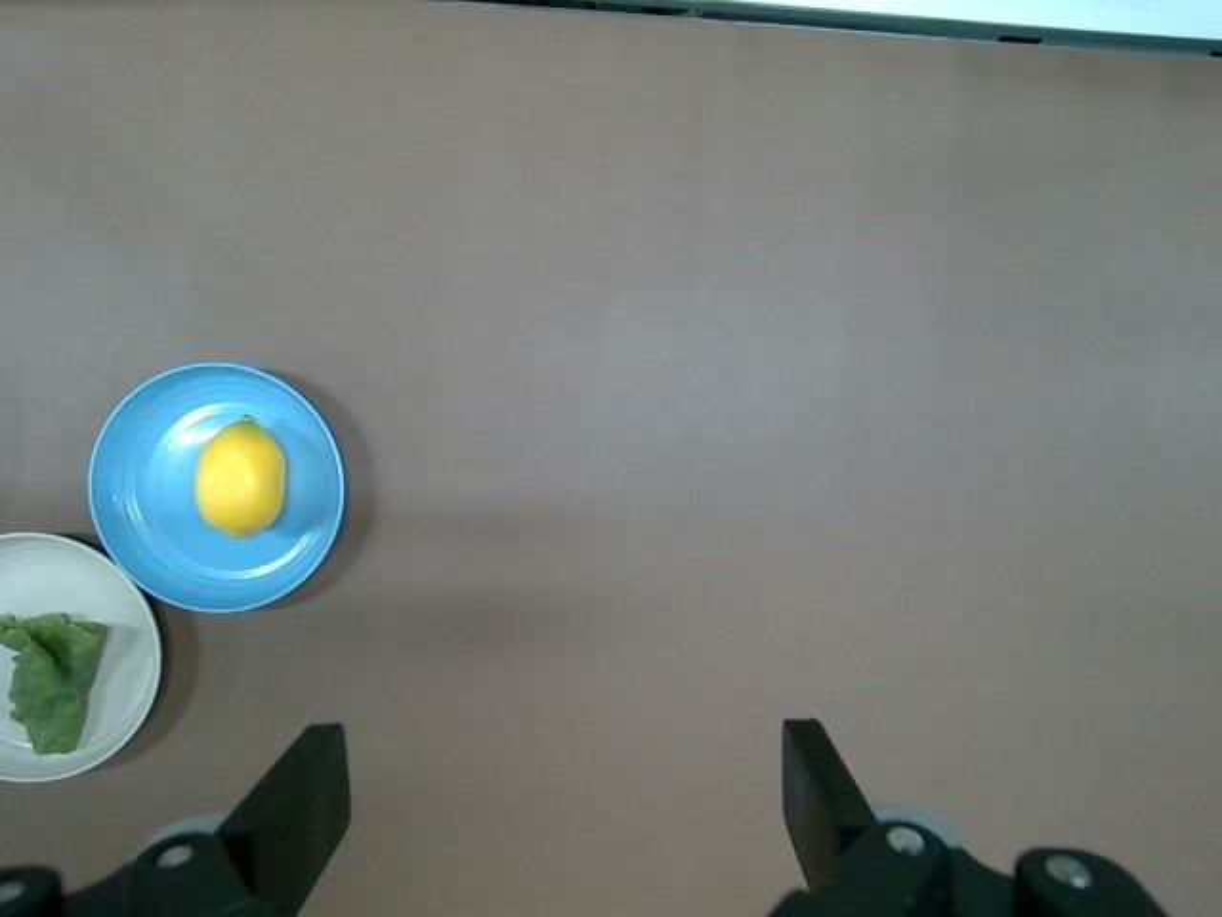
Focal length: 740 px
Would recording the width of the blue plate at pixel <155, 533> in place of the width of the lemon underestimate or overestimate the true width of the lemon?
overestimate
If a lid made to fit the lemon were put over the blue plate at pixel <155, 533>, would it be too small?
yes
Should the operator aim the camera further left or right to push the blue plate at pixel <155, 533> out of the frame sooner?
right
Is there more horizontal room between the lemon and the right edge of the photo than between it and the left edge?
yes
